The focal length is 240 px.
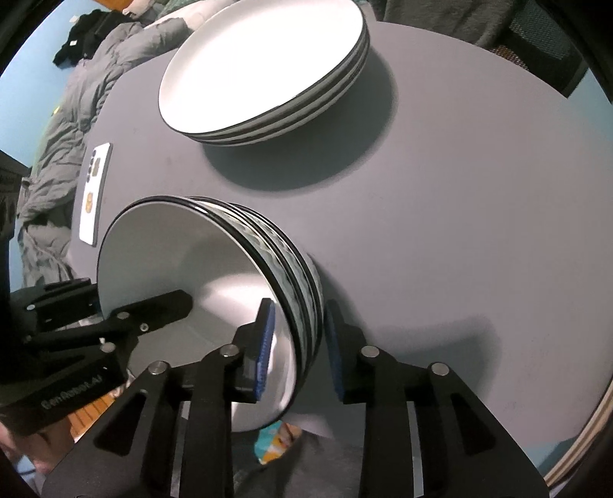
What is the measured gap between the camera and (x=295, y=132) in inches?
6.21

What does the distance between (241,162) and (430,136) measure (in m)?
0.140

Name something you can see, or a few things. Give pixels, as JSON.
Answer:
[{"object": "grey jacket", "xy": [65, 123]}]

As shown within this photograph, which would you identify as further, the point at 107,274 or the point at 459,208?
the point at 459,208

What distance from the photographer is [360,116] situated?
144 mm

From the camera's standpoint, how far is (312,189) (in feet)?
0.510

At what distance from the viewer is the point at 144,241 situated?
11.6 centimetres

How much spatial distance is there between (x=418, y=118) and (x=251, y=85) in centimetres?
13.1

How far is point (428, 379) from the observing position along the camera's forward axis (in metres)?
0.061

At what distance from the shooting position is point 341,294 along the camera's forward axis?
151 millimetres

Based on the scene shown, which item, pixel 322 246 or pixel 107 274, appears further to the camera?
pixel 322 246

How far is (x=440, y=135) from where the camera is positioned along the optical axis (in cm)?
12.8

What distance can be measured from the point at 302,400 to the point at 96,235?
32.7 centimetres

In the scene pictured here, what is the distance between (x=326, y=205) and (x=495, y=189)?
123 millimetres

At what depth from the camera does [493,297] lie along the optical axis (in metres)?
0.118

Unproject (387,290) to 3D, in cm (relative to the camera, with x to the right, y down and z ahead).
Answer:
(5.7, 2.7, 14.2)

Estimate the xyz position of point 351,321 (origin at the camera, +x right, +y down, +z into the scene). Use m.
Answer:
(0.036, 0.048, 0.149)
